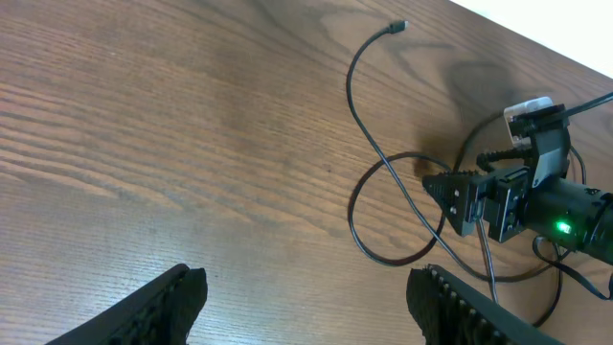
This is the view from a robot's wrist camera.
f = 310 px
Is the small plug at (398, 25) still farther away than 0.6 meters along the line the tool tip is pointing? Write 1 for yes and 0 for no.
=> 0
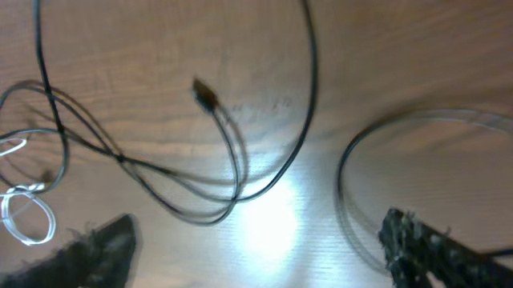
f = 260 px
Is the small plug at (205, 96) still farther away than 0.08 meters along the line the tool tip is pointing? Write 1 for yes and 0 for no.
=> 1
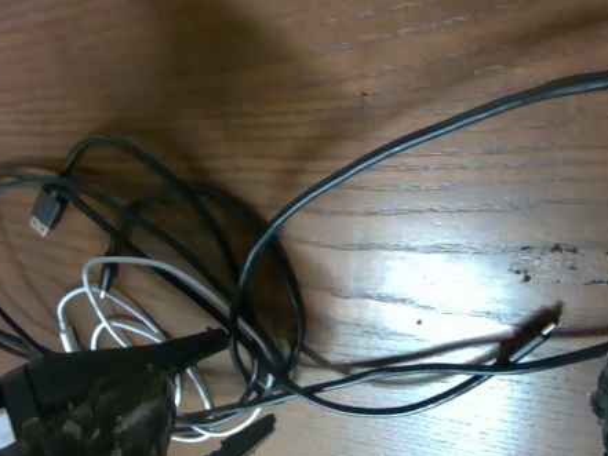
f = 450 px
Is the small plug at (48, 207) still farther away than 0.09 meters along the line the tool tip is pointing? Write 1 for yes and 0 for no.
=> 1
